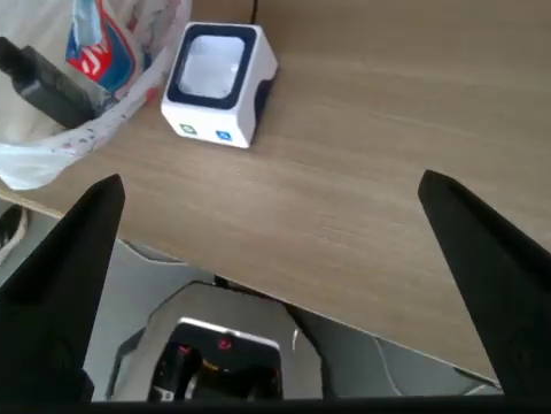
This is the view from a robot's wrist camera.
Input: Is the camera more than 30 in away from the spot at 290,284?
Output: nope
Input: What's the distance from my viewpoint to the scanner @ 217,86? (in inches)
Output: 15.0 in
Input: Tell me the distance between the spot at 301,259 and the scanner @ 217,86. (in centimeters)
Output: 19.4 cm
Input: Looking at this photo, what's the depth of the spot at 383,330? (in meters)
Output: 0.340 m
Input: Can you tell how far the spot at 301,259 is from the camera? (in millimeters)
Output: 372 mm
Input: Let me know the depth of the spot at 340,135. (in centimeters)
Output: 40.3 cm
